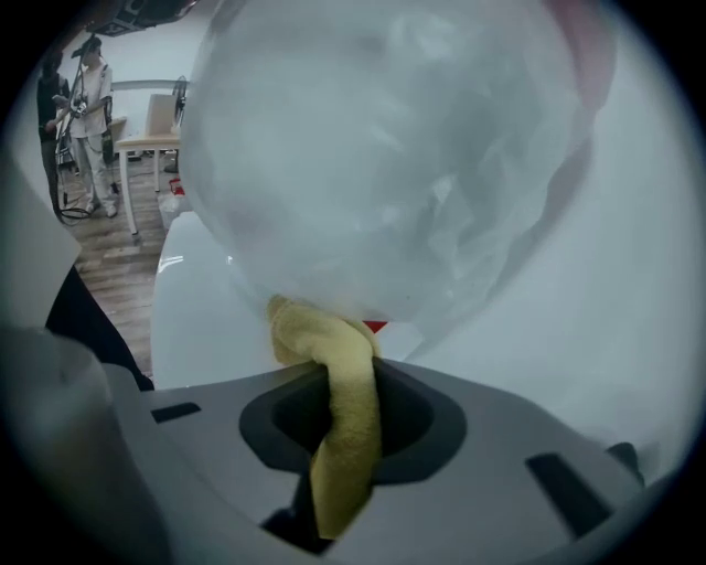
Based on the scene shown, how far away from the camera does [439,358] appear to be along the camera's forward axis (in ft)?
0.695

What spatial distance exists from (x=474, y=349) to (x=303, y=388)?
8.48 inches

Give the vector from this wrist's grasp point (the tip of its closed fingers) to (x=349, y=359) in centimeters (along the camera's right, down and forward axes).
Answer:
(0.4, -1.0, -2.0)

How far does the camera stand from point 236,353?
14.7cm

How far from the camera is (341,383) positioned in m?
0.081

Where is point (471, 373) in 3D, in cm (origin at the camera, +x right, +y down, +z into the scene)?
(15.9, 12.7, 18.4)

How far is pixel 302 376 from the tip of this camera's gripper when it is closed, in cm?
3.7

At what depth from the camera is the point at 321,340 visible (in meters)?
0.093

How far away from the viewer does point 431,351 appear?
0.217 m

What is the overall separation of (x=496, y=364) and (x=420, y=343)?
107 mm

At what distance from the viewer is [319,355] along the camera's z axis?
0.089 metres

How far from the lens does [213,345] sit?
0.142 meters

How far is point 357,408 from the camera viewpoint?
7.6cm

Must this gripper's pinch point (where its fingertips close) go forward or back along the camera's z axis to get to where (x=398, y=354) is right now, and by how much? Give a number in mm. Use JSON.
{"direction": "forward", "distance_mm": 93}

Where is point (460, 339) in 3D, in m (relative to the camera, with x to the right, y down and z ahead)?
(0.138, 0.078, 0.193)

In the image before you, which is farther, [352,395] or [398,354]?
[398,354]

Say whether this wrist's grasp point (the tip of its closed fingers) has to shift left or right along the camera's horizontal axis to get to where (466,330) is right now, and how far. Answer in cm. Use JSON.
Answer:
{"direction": "right", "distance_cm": 14.9}

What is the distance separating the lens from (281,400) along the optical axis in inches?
2.21

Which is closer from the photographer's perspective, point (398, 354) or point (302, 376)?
point (302, 376)

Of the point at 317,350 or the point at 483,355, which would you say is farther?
the point at 483,355

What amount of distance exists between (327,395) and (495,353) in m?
0.211

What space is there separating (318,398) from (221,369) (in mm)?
149

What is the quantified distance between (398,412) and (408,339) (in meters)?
0.144

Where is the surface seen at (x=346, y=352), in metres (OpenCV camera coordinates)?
(-0.005, 0.040, 0.088)

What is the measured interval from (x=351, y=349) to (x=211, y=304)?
0.159m
